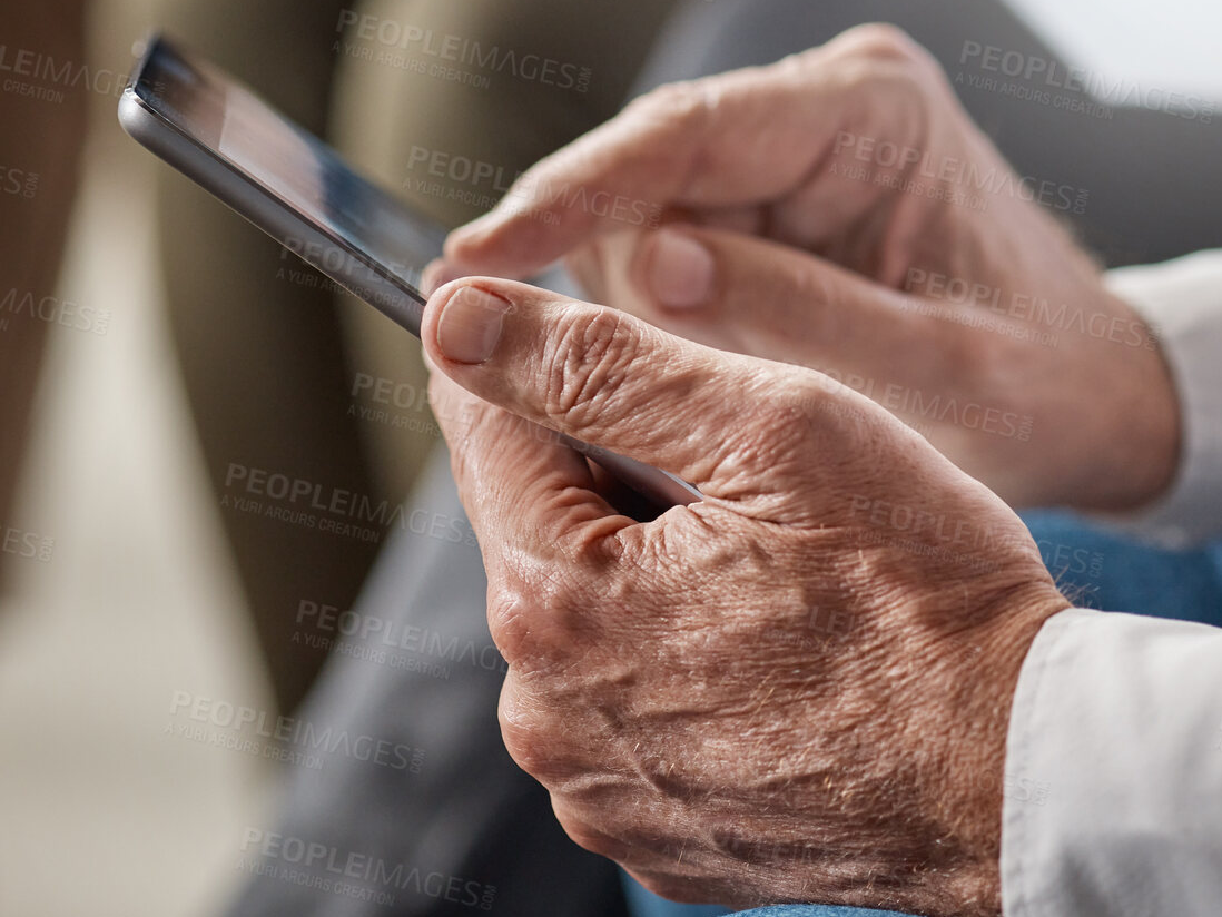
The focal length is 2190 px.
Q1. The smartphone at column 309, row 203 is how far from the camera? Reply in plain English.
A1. The z-distance from the camera to the smartphone at column 309, row 203 is 0.428 metres.

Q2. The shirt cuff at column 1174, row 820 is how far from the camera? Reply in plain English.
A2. From the viewpoint of this photo, the shirt cuff at column 1174, row 820 is 0.383 metres away.

